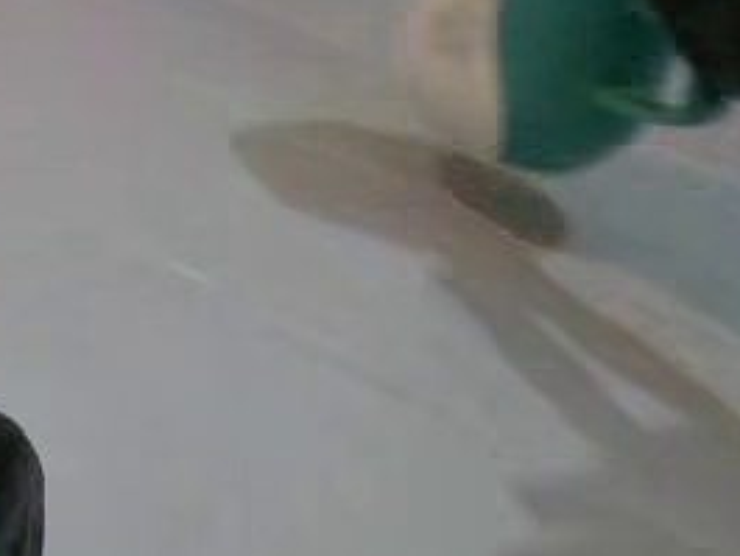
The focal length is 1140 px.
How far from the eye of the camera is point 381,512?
20.6cm

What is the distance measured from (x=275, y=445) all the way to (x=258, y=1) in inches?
11.35

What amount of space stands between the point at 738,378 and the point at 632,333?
29 mm

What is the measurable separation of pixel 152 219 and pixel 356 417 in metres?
0.082

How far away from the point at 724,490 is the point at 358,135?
16.9cm

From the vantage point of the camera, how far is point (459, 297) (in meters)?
0.288

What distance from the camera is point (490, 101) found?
1.056 feet

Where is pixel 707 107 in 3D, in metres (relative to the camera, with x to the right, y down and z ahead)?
(0.078, -0.039, 0.274)

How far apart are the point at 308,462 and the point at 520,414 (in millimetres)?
57

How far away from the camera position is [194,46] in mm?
400

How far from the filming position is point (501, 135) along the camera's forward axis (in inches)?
12.83

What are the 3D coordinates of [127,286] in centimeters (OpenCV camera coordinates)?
(-5.3, 0.2, 25.0)

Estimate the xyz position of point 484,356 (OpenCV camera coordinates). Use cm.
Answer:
(2.7, 1.8, 26.6)

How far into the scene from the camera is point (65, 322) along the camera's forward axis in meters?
0.231

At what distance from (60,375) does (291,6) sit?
29.0 centimetres

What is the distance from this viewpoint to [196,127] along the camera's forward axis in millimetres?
338

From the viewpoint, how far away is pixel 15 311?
22.9 centimetres

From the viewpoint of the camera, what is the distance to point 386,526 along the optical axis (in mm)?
203
